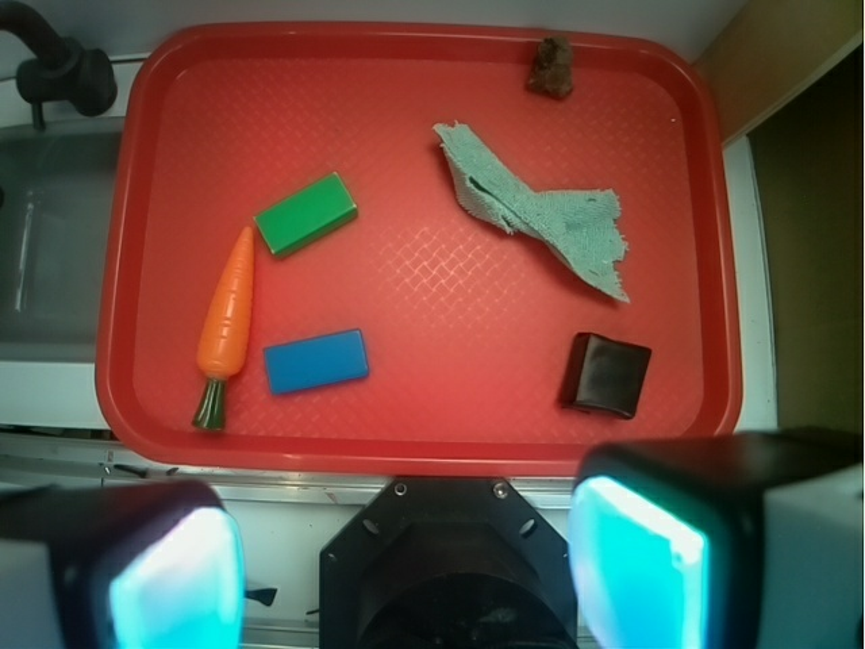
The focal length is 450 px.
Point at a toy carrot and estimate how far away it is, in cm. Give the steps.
Location: (225, 325)
Opposite edges: (204, 325), (248, 331)
Size in pixels = sqrt((248 - 204)^2 + (331 - 325)^2) = 44 px
Physical size: about 2.6 cm
Distance = focal length * physical size / size in pixels = 450 * 2.6 / 44 = 26.6 cm
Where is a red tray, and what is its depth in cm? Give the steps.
Location: (421, 446)
Opposite edges: (110, 244), (732, 253)
Size in pixels = sqrt((732 - 110)^2 + (253 - 244)^2) = 622 px
Physical size: about 39.0 cm
Distance = focal length * physical size / size in pixels = 450 * 39.0 / 622 = 28.2 cm
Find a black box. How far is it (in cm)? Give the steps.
Location: (606, 373)
Opposite edges: (595, 410), (614, 341)
Size in pixels = sqrt((614 - 595)^2 + (410 - 341)^2) = 72 px
Physical size: about 4.2 cm
Distance = focal length * physical size / size in pixels = 450 * 4.2 / 72 = 26.2 cm
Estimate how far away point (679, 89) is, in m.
0.285
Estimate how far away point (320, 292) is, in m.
0.276
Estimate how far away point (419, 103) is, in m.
0.287
